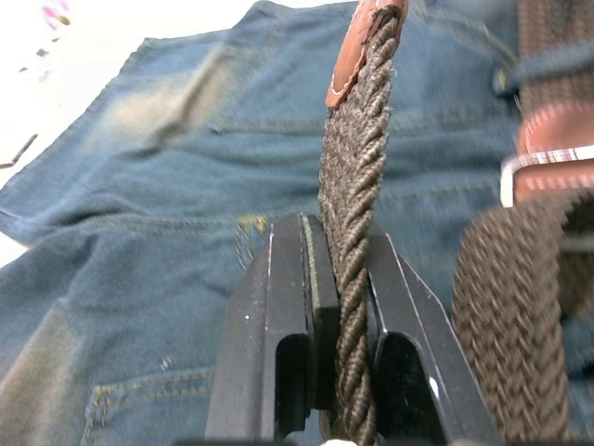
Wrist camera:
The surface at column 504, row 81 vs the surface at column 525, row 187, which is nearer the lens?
The surface at column 525, row 187.
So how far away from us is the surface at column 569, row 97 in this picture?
165 mm.
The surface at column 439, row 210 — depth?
173 mm.
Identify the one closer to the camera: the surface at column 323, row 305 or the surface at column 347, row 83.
The surface at column 323, row 305.
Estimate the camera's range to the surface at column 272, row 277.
65 mm.
